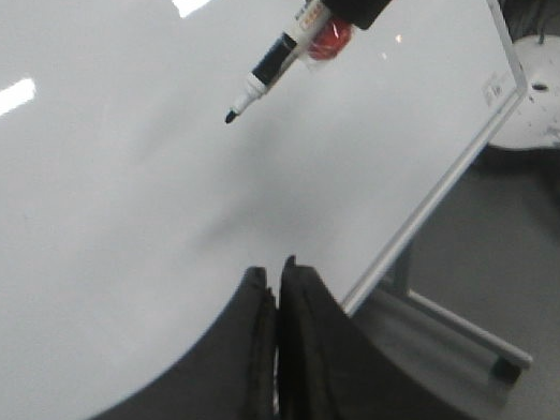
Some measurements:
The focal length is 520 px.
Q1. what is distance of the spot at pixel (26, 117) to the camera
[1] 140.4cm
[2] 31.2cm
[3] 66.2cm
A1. 2

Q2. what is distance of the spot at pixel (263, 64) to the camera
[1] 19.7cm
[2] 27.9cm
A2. 2

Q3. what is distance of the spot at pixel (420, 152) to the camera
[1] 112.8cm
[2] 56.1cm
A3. 2

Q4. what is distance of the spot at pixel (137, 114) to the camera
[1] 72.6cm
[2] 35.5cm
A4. 2

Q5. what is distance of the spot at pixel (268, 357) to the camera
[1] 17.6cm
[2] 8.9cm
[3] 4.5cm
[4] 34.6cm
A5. 2

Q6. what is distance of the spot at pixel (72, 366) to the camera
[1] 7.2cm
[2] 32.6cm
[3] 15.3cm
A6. 2

